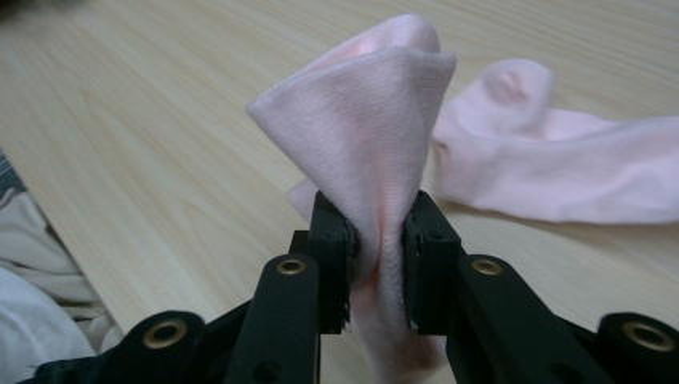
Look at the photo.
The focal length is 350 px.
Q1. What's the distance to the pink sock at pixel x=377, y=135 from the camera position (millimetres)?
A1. 81 millimetres

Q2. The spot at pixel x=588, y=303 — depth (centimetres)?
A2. 15 centimetres

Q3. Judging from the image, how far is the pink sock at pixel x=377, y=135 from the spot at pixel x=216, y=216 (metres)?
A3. 0.14 metres

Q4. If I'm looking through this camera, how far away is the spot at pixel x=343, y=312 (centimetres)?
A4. 8 centimetres

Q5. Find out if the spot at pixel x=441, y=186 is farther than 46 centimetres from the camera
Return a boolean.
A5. false

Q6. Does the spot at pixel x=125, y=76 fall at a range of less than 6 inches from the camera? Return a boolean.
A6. false

